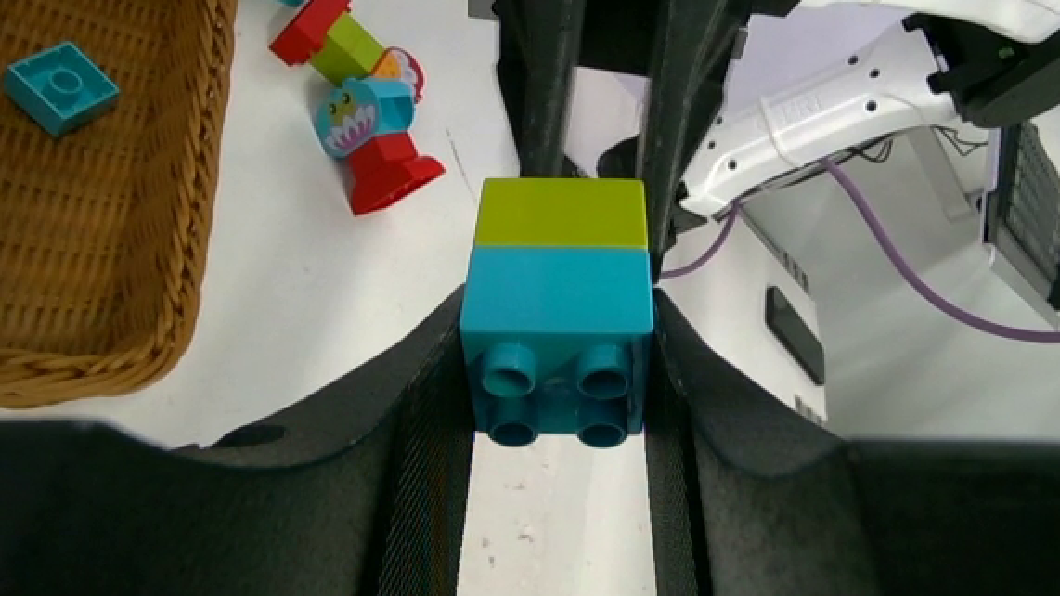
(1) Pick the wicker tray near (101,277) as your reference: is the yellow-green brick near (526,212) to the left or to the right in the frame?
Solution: right
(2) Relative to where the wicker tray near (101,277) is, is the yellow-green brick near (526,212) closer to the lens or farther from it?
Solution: closer
